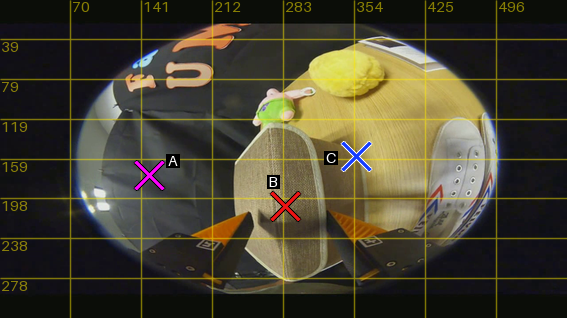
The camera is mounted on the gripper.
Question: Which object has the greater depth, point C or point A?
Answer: point A

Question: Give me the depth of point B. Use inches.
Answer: 4.3

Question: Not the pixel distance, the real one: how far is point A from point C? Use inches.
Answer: 34.3

